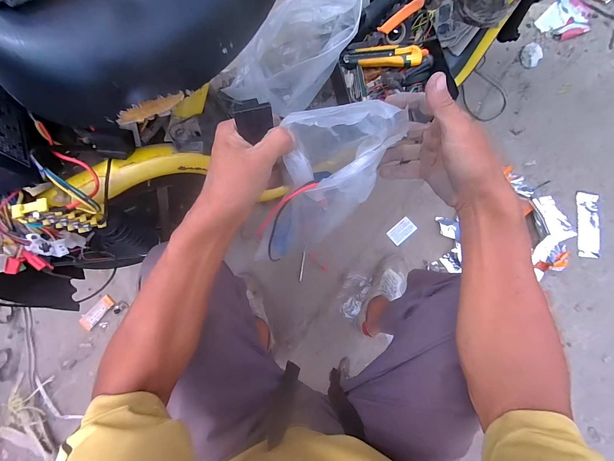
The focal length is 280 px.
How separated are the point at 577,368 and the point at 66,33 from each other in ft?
4.221

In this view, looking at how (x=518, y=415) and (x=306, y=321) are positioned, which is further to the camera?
(x=306, y=321)

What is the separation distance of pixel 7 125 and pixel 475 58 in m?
0.815

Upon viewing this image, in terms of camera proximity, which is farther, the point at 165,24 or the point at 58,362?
the point at 58,362

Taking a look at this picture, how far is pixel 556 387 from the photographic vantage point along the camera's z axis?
28.2 cm

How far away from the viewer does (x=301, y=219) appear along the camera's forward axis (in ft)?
1.200

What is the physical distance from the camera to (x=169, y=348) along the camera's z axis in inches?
11.88

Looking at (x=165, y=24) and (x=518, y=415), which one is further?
(x=518, y=415)

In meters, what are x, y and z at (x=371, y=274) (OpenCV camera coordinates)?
(0.204, 0.139, 0.880)

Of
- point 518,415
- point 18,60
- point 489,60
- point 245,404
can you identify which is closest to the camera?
point 18,60

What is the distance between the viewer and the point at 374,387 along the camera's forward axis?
1.465 feet

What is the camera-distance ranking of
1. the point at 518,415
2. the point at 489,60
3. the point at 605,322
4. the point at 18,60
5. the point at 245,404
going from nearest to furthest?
the point at 18,60 → the point at 518,415 → the point at 245,404 → the point at 605,322 → the point at 489,60

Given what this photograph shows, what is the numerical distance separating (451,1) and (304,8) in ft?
1.097

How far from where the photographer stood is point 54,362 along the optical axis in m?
0.852

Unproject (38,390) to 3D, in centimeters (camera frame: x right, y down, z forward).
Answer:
(-79.2, 47.2, 81.7)

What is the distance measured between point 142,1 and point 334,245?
710mm

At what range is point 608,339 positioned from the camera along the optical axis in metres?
0.803

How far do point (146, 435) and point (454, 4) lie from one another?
32.52 inches

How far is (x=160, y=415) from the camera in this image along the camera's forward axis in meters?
0.279

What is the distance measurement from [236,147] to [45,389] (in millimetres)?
1059

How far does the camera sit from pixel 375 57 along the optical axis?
21.98 inches

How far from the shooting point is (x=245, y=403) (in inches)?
17.35

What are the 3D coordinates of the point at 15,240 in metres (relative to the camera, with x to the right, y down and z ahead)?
(-0.357, 0.012, 0.340)
